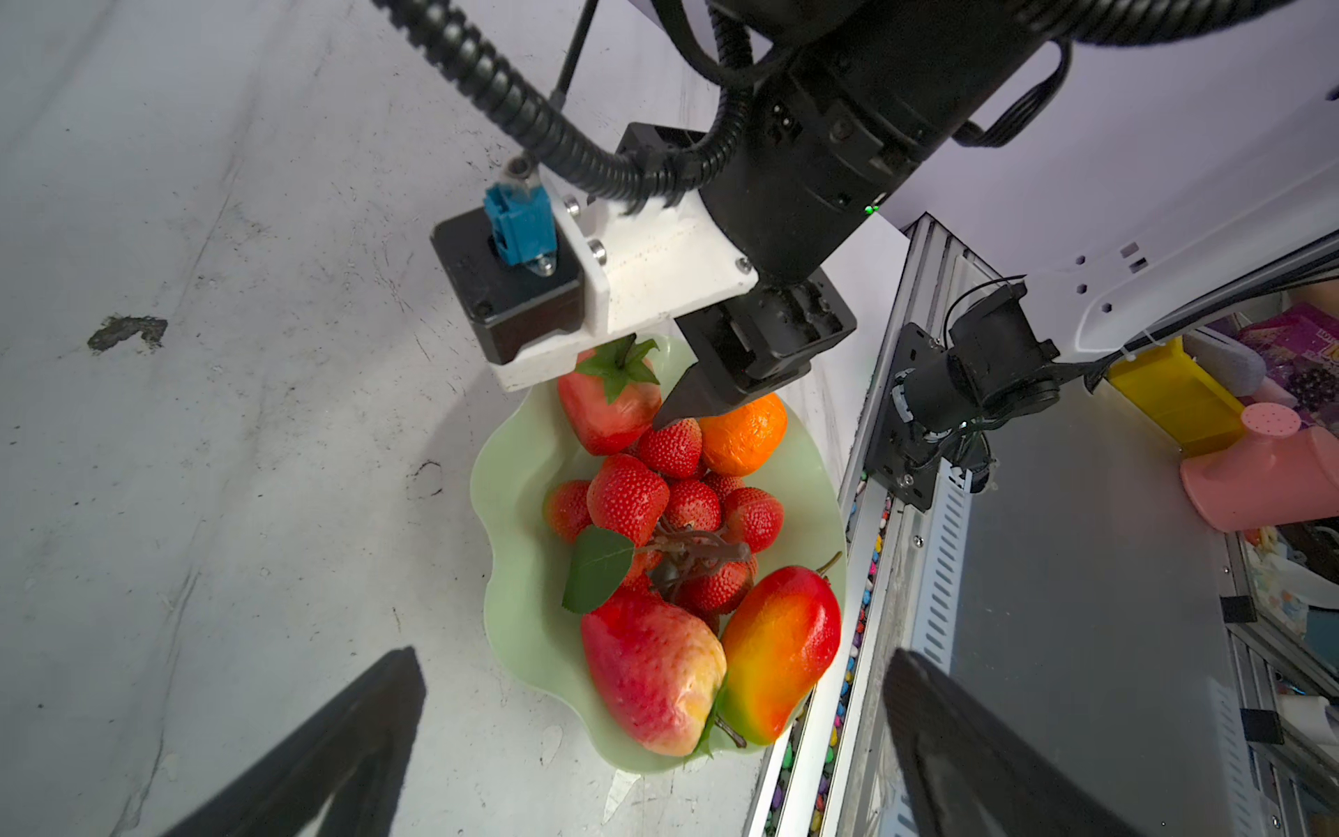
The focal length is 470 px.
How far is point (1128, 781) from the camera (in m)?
0.404
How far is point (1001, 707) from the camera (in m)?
0.383
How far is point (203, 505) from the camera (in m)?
0.240
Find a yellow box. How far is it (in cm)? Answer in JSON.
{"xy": [1164, 381], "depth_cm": 62.7}
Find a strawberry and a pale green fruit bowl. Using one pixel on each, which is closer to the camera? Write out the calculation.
Strawberry: pixel (630, 492), depth ≈ 22.5 cm
Pale green fruit bowl: pixel (532, 455), depth ≈ 26.8 cm
Compare the depths: 22.5 < 26.8
Answer: strawberry
